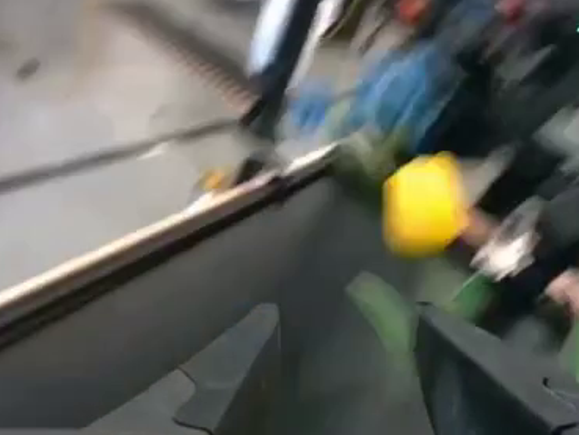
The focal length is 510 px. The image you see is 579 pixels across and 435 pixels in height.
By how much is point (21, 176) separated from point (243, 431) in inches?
80.25

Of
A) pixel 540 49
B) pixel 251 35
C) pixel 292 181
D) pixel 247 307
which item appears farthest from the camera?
pixel 251 35

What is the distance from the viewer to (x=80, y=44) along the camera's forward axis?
9.395 ft

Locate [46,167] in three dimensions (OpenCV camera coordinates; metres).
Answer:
(-0.917, -0.188, 1.947)

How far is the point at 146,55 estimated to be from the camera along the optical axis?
304.4 cm

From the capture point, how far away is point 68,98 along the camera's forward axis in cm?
239.2

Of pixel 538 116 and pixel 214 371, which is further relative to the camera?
pixel 538 116

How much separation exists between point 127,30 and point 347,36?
84.77 inches

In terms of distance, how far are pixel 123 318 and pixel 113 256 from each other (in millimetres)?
69

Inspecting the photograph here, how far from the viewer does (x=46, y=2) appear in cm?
311.9

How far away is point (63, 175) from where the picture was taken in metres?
1.95

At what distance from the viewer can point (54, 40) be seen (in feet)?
9.12

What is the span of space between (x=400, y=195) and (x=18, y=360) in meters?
0.34

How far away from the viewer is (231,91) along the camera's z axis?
10.066 feet

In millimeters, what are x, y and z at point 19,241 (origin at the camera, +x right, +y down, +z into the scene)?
(-850, 76, 1618)

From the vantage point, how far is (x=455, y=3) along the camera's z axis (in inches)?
42.01

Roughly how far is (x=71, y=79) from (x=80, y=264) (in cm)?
233.7

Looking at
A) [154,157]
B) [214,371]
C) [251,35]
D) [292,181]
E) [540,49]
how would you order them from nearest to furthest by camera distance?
[214,371]
[540,49]
[292,181]
[154,157]
[251,35]

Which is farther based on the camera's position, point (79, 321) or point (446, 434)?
point (79, 321)

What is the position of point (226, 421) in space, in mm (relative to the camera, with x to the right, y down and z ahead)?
(-8, 25, 61)

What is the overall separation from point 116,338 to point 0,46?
2.60 metres

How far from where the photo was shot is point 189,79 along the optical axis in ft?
9.83

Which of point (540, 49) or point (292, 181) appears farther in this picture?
point (292, 181)
